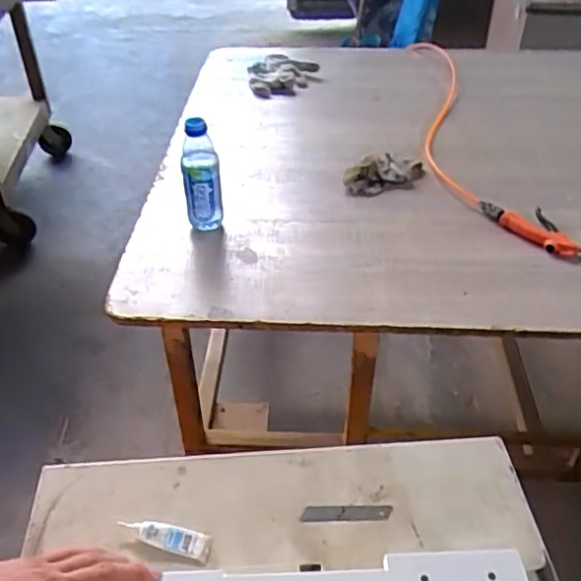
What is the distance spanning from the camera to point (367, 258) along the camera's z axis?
108.9 cm

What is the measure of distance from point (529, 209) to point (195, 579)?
0.979m

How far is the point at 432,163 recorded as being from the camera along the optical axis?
1.310 meters

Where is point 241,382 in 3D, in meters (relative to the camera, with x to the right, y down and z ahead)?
(-0.152, 0.288, 1.934)

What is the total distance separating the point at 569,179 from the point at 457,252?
373 mm

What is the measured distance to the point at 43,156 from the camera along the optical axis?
2.652m

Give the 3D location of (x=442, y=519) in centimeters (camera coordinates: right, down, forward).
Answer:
(17.6, 26.5, 71.6)

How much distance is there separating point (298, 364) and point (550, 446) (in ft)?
2.464

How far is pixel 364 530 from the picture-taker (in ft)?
2.270

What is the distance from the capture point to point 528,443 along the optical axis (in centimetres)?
130.2

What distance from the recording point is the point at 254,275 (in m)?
1.054

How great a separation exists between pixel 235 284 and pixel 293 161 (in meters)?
0.442

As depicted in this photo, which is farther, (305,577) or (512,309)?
(512,309)

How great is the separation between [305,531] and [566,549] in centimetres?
122.1

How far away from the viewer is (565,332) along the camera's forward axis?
0.952 m

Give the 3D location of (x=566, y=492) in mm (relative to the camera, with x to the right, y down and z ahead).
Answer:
(723, 530, 1619)

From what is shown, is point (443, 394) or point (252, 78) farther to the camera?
point (443, 394)

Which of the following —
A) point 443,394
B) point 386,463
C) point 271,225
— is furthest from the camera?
point 443,394

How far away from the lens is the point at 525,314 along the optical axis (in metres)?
0.972

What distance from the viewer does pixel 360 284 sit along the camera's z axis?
104.7cm

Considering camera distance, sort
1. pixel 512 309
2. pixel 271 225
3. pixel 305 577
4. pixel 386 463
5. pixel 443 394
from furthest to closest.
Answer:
1. pixel 443 394
2. pixel 271 225
3. pixel 512 309
4. pixel 386 463
5. pixel 305 577

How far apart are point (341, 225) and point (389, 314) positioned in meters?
0.277

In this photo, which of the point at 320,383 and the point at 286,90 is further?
the point at 320,383
